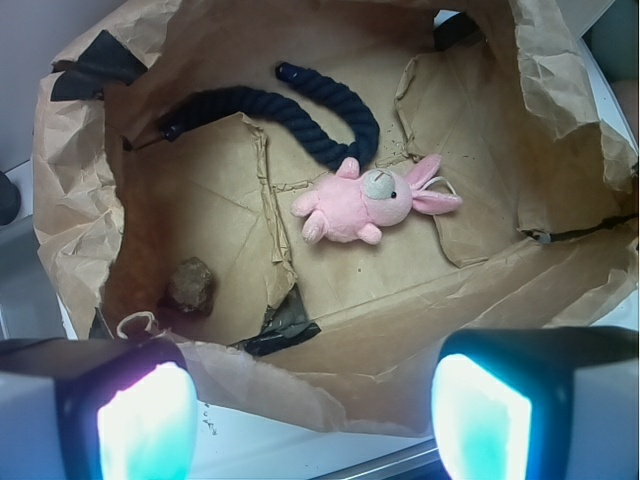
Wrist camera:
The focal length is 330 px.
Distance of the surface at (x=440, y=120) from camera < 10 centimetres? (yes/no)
No
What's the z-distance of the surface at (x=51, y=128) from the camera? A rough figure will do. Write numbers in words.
Twelve centimetres
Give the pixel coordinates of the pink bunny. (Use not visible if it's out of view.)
(x=356, y=203)
